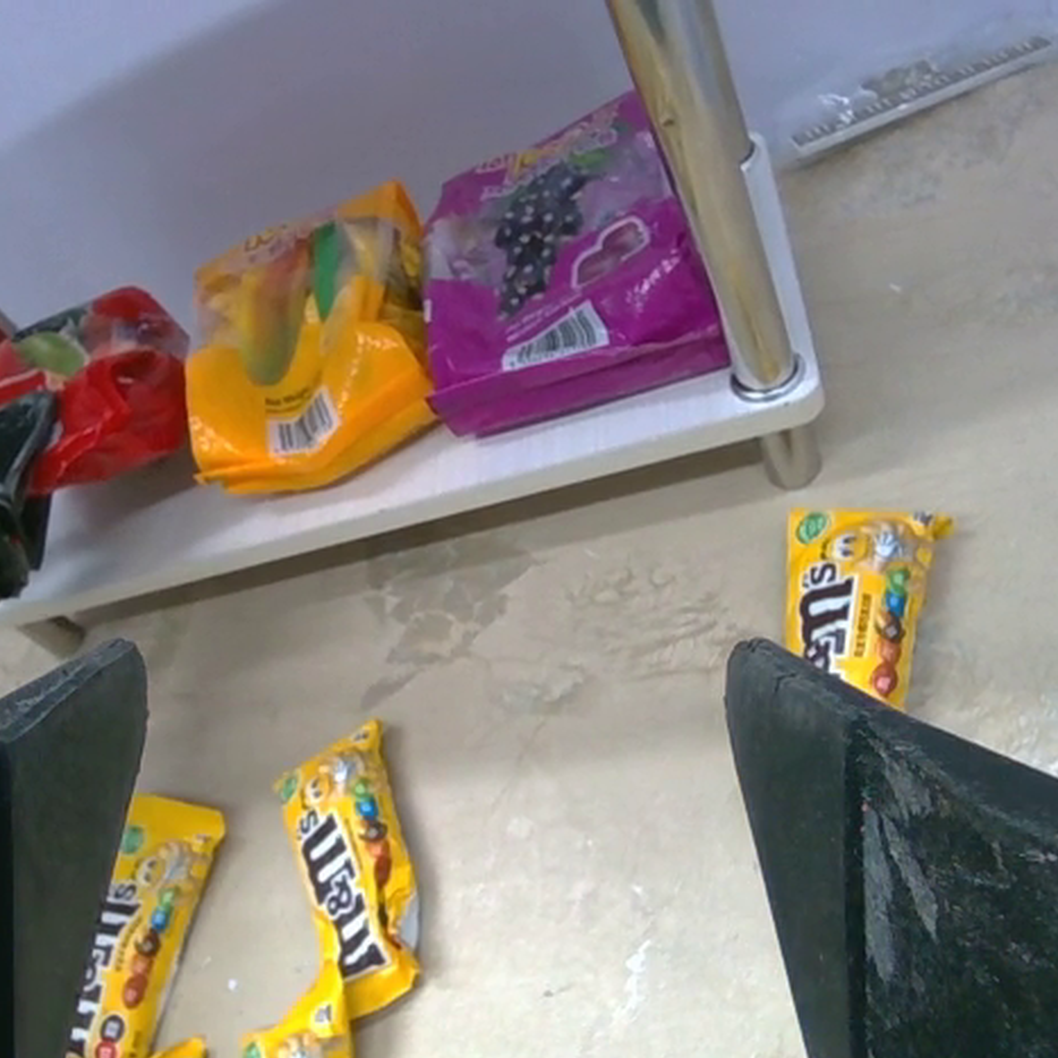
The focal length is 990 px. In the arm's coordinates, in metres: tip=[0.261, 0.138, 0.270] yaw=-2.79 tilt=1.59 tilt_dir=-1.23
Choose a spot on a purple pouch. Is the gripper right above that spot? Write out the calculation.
Purple pouch: at (572, 300)
Spot straight below the gripper: (789, 1055)
Offset right in the image ≈ -0.007 m
Offset up in the image ≈ 0.276 m
Image right, in the arm's axes = (cos(yaw), sin(yaw)) = (cos(-2.79), sin(-2.79)) = (-0.939, -0.344)
Image up, in the arm's axes = (-sin(yaw), cos(yaw)) = (0.344, -0.939)
Move = offset right × image right + offset up × image up = -0.007 × (-0.939, -0.344) + 0.276 × (0.344, -0.939) = (0.102, -0.257) m
New position = tip + move = (0.261, 0.138) + (0.102, -0.257) = (0.363, -0.119) m
Length of the move = √(0.102² + (-0.257)²) = 0.277 m
Lined up (within 0.02 m)? 0.277 ≥ 0.02, so no
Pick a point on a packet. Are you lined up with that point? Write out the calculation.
Packet: at (857, 549)
Spot straight below the gripper: (789, 1055)
Offset right in the image ≈ 0.071 m
Offset up in the image ≈ 0.170 m
Image right, in the arm's axes = (cos(yaw), sin(yaw)) = (cos(-2.79), sin(-2.79)) = (-0.939, -0.344)
Image up, in the arm's axes = (-sin(yaw), cos(yaw)) = (0.344, -0.939)
Move = offset right × image right + offset up × image up = 0.071 × (-0.939, -0.344) + 0.170 × (0.344, -0.939) = (-0.008, -0.184) m
New position = tip + move = (0.261, 0.138) + (-0.008, -0.184) = (0.253, -0.046) m
Length of the move = √((-0.008)² + (-0.184)²) = 0.184 m
Lined up (within 0.02 m)? 0.184 ≥ 0.02, so no
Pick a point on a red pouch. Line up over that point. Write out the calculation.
Red pouch: at (105, 350)
Spot straight below the gripper: (789, 1055)
Offset right in the image ≈ -0.256 m
Offset up in the image ≈ 0.344 m
Image right, in the arm's axes = (cos(yaw), sin(yaw)) = (cos(-2.79), sin(-2.79)) = (-0.939, -0.344)
Image up, in the arm's axes = (-sin(yaw), cos(yaw)) = (0.344, -0.939)
Move = offset right × image right + offset up × image up = -0.256 × (-0.939, -0.344) + 0.344 × (0.344, -0.939) = (0.359, -0.235) m
New position = tip + move = (0.261, 0.138) + (0.359, -0.235) = (0.620, -0.097) m
Length of the move = √(0.359² + (-0.235)²) = 0.429 m
Lined up to begin with (within 0.02 m)? 0.429 ≥ 0.02, so no
